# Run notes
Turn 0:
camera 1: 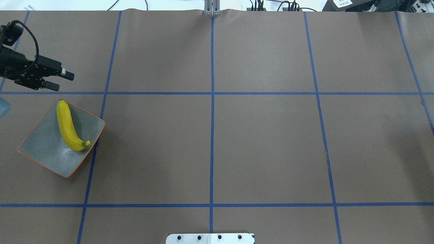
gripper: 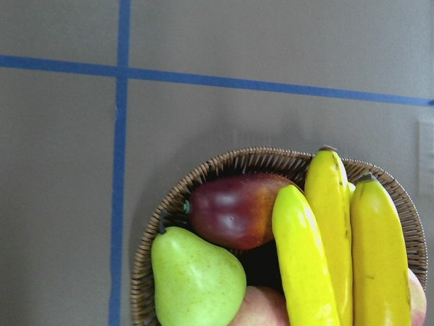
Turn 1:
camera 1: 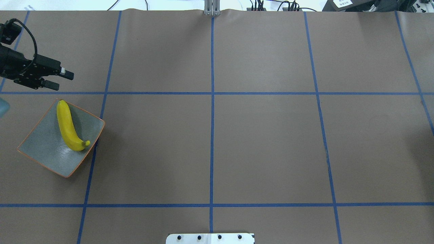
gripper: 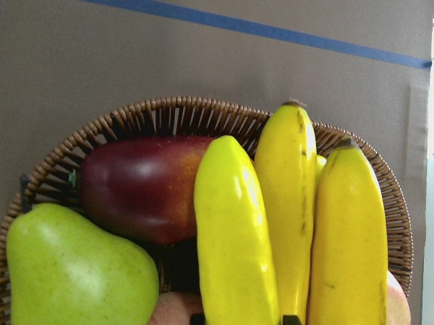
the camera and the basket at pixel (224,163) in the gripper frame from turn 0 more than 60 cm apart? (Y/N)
N.
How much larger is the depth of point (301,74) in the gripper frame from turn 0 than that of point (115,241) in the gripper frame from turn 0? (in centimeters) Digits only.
7.0
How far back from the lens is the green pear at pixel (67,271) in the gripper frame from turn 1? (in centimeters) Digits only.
14.8
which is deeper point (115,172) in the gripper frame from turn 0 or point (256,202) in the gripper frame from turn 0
point (115,172) in the gripper frame from turn 0
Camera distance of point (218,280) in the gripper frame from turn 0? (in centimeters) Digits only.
23.6
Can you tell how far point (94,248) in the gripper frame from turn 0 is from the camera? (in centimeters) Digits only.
28.6
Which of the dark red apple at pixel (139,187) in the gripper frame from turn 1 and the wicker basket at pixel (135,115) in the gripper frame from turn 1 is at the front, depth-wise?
dark red apple
